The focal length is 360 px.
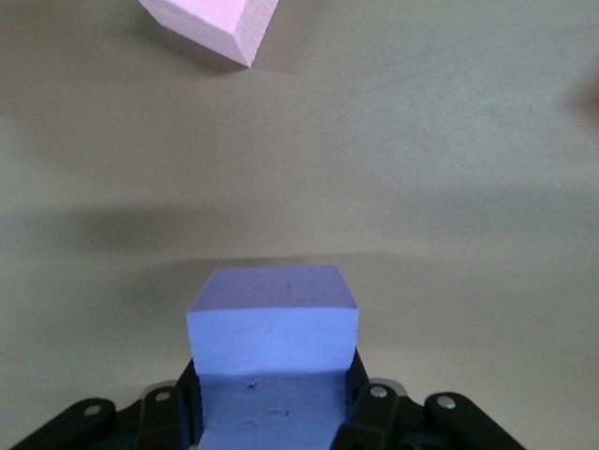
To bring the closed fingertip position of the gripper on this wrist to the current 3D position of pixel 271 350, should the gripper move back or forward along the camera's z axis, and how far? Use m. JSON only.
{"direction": "back", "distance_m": 0.039}

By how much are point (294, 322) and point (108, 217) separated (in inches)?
7.12

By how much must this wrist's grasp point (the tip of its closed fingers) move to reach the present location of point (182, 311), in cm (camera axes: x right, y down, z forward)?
(-7.3, 0.0, 9.0)

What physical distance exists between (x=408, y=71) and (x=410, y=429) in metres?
0.204

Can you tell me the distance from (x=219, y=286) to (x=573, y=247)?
0.241m

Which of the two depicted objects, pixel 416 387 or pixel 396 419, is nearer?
pixel 396 419

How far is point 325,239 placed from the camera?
0.245 metres

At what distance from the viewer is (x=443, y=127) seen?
0.767ft

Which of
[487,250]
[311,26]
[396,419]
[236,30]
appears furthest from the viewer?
[487,250]

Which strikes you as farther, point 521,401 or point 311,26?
point 521,401

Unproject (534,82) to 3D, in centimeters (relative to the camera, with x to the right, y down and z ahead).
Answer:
(14.9, -9.2, 23.0)

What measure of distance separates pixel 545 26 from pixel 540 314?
0.190 m

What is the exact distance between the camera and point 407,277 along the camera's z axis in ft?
0.818

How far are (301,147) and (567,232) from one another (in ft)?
0.621

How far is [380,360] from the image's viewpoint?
25.9cm

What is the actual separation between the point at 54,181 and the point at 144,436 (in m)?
0.215

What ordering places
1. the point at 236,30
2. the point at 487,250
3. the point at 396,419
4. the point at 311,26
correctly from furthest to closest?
the point at 487,250, the point at 311,26, the point at 236,30, the point at 396,419

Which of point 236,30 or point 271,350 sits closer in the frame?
point 271,350

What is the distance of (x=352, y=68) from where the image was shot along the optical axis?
229mm

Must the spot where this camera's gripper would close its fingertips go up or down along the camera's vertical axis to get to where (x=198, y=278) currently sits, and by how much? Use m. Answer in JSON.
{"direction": "up", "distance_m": 0.024}

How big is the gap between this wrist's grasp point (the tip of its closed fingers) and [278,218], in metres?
0.102

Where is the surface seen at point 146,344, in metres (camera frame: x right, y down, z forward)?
(-0.111, 0.084, 0.258)

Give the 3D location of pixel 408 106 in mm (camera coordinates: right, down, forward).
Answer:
(69, -77, 232)

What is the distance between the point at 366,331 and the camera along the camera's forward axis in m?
0.255

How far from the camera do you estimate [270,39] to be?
22.7 centimetres

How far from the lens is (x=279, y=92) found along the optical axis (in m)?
0.231

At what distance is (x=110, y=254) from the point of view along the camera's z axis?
248mm
